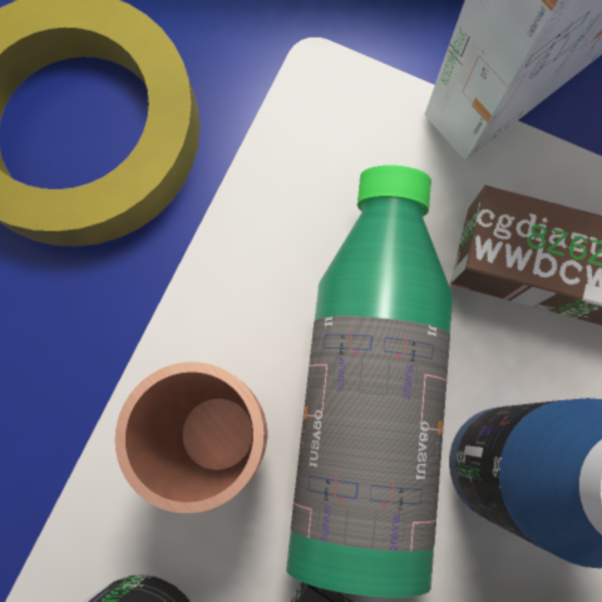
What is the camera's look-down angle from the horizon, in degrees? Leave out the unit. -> 79
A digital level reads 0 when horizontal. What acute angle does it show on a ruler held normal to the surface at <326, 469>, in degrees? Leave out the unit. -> 52
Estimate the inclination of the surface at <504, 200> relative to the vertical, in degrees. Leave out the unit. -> 90
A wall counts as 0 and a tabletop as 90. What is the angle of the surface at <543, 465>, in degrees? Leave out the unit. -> 23
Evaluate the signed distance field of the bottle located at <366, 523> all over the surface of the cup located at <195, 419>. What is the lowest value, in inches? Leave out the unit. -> 0.5
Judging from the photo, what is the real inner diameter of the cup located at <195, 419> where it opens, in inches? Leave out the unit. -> 1.6
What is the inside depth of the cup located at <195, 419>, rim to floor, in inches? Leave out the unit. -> 2.6
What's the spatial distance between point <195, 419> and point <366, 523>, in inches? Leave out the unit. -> 3.6
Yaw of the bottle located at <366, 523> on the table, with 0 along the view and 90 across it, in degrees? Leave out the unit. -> 12
